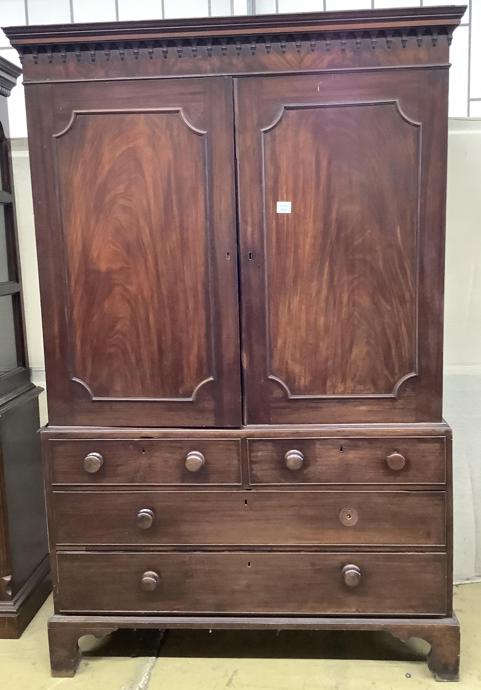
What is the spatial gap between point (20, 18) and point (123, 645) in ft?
7.97

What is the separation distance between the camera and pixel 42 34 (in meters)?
1.62

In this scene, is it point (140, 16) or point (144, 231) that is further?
point (140, 16)

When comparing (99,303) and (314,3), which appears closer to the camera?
(99,303)

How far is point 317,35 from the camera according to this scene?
1.60 m

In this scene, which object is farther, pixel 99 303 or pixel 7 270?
pixel 7 270

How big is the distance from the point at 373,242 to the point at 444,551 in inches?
38.1

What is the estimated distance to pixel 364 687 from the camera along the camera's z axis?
5.90ft

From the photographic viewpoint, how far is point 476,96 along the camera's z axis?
2.22 metres

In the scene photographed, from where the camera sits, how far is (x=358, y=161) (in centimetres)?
165

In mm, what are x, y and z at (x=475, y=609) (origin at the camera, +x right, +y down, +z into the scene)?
(888, 999, 2188)

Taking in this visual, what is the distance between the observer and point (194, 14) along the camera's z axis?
2271 mm

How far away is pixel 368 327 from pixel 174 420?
0.66 m

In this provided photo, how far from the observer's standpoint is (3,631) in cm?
210

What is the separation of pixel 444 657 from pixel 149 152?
1.79 m

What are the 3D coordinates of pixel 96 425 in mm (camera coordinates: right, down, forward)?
(-454, 255, 1829)

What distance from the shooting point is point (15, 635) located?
6.86 ft

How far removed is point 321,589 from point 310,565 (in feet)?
0.28

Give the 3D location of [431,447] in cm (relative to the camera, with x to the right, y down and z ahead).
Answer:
(58, 31, 175)

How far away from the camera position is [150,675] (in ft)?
6.16

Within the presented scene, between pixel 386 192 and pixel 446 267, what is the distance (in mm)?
742
